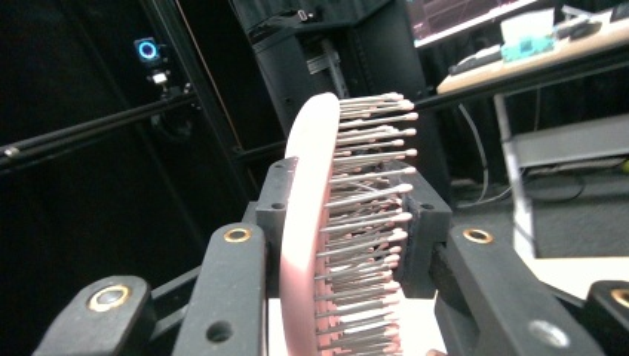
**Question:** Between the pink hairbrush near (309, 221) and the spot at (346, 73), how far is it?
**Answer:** Close to 192cm.

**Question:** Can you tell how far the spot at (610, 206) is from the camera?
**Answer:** Looks like 133cm.

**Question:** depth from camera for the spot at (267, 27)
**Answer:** The depth is 143cm.

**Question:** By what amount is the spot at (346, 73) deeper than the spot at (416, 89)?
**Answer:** Depth difference is 46cm.

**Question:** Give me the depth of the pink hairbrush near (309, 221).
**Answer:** Close to 8cm.

